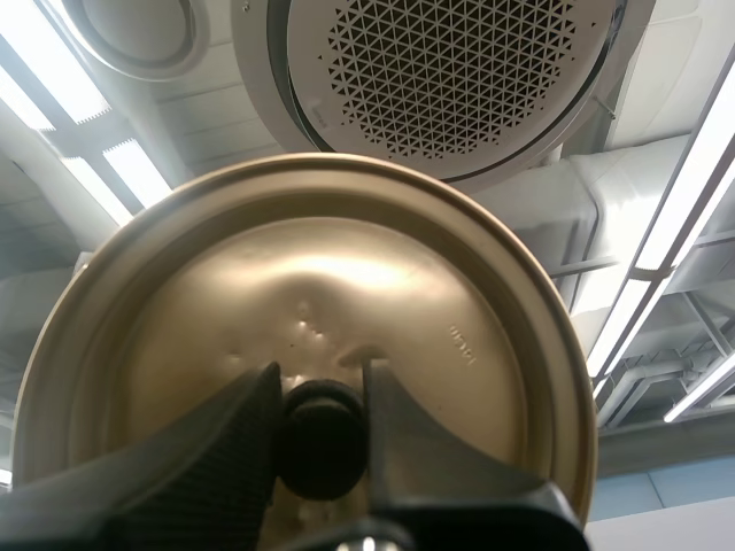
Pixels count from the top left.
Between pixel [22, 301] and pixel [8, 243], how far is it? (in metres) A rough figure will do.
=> 0.4
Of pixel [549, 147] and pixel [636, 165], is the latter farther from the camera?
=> yep
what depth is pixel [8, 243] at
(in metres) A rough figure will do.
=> 2.4
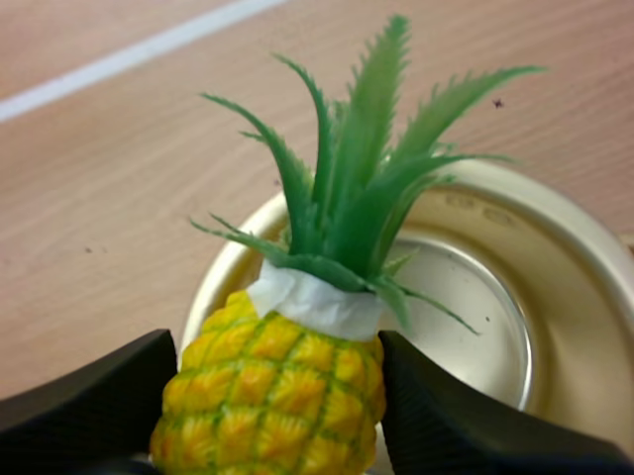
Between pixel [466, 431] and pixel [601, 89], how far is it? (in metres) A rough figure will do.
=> 0.2
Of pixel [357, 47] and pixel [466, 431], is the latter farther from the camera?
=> nope
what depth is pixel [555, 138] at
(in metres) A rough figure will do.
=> 0.2
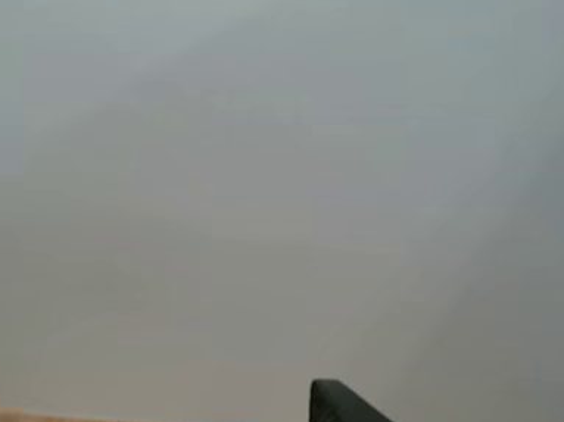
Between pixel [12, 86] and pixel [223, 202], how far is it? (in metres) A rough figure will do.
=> 0.2
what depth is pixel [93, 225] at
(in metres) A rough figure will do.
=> 0.5
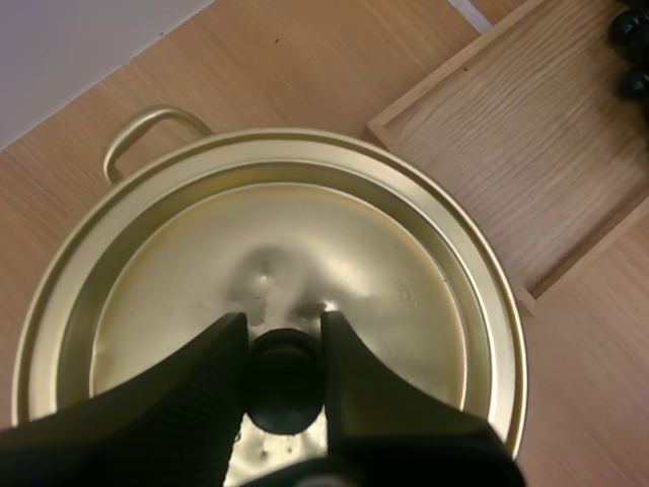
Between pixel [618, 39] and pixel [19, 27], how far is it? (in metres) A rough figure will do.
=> 0.4
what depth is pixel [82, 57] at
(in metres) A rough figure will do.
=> 0.3
